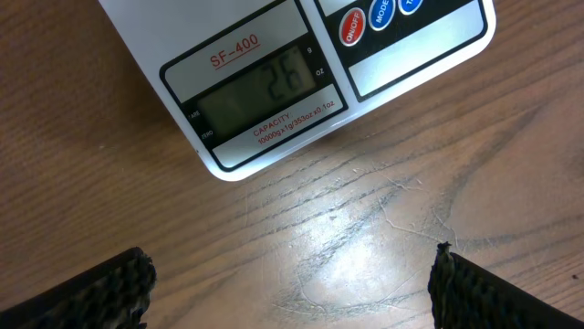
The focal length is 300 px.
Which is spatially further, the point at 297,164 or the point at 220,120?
the point at 297,164

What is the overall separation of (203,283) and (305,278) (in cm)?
6.1

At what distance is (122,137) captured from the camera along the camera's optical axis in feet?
0.512

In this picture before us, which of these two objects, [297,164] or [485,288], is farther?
[297,164]

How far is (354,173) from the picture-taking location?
16.5 centimetres

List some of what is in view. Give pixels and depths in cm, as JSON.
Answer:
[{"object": "scale", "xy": [273, 82], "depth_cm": 13.4}]

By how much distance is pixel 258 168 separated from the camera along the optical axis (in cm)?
14.7

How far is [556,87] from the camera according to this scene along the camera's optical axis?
158mm

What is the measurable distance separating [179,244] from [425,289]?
15.3 centimetres

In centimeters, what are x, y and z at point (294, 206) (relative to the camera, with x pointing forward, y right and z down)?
(16.8, 0.0, 2.3)

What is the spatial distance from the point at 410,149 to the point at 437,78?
0.040 metres

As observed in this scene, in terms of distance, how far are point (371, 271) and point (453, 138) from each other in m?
0.091

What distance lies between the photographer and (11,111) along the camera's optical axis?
15.1cm

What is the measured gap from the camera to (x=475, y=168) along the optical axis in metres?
0.167

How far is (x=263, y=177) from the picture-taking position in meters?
0.164

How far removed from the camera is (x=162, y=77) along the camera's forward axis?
0.129 metres

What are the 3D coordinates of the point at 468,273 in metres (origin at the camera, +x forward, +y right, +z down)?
(0.080, 0.048, 0.030)
